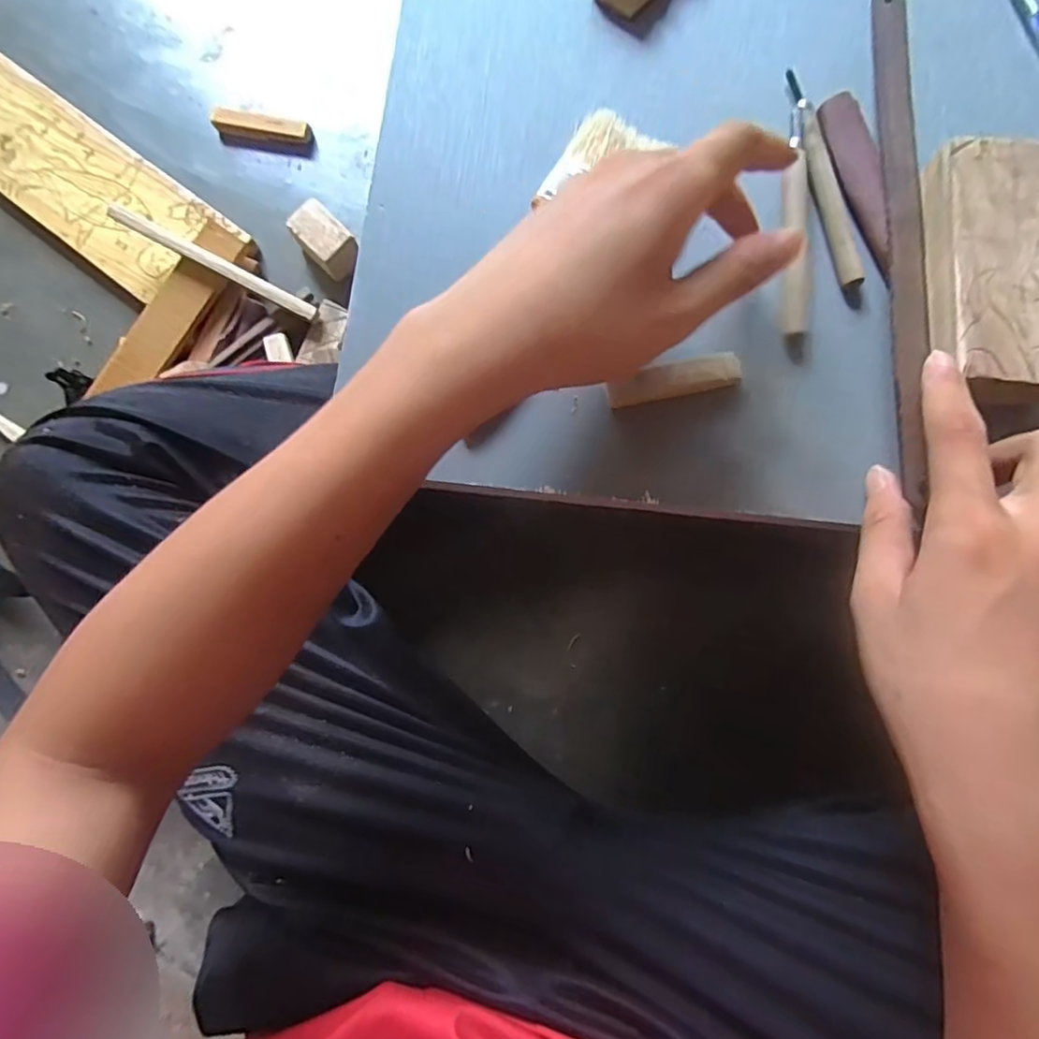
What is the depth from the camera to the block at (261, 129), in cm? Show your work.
Opposite edges: (210, 119), (312, 136)
True size across the line of sight ≈ 10.7 cm
Apparent size = √((312 - 210)² + (136 - 119)²) = 103 px
Focal length ≈ 600 px
Depth = focal length · true size / apparent size = 600 · 10.7 / 103 = 62.3 cm
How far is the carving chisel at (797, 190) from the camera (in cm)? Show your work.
Opposite edges: (794, 72), (797, 340)
True size across the line of sight ≈ 14.2 cm
Apparent size = √((797 - 794)² + (340 - 72)²) = 268 px
Depth = focal length · true size / apparent size = 600 · 14.2 / 268 = 31.8 cm
